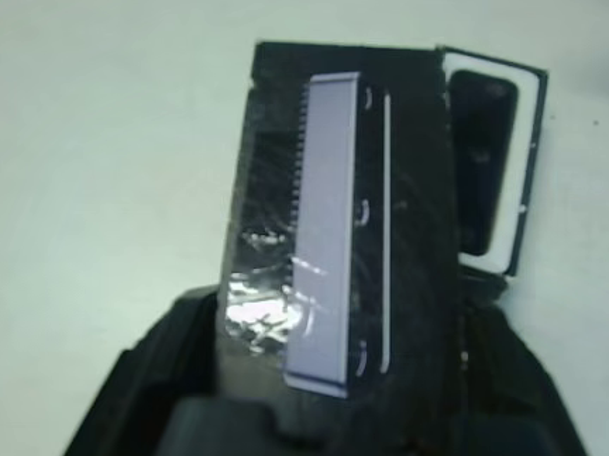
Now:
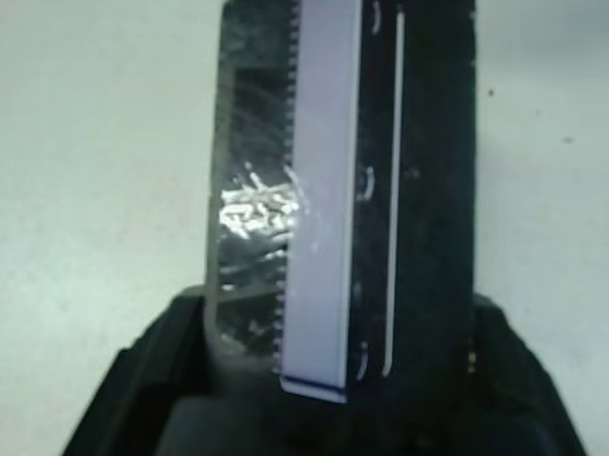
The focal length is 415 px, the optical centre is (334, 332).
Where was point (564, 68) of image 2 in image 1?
out of view
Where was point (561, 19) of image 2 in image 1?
out of view
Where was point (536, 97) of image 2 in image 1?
out of view
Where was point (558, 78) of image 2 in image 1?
out of view
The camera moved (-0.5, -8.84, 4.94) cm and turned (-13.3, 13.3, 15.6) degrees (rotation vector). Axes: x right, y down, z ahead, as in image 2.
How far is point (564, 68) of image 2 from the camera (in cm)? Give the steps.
Match in image 1: out of view, so can't triangulate
Estimated depth ≈ 15.9 cm
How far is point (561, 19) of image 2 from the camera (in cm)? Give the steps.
Match in image 1: out of view, so can't triangulate
Estimated depth ≈ 16.4 cm
